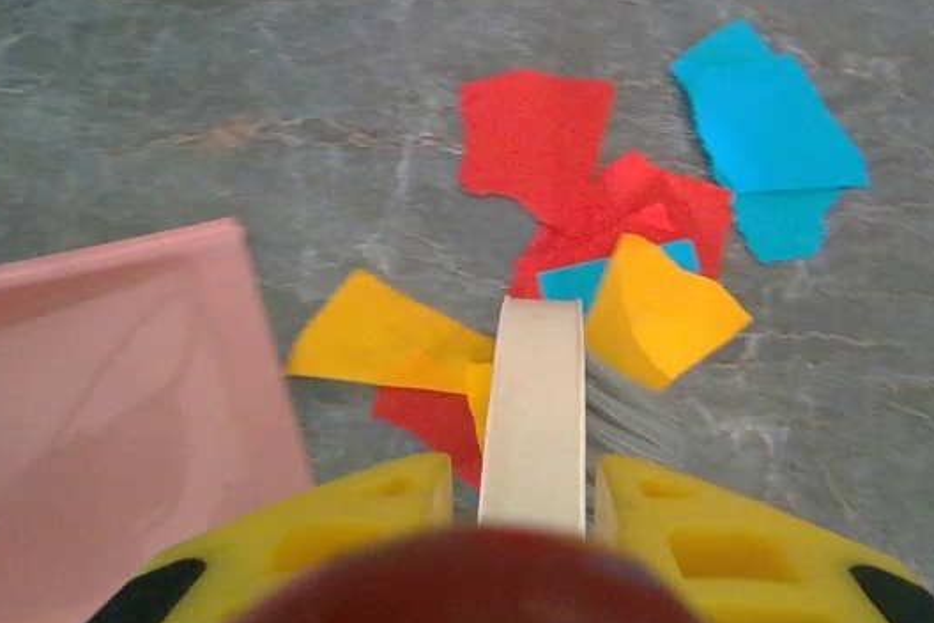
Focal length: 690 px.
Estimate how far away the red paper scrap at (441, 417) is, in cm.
21.9
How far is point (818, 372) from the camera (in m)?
0.243
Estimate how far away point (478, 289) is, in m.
0.235
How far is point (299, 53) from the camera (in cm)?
24.9
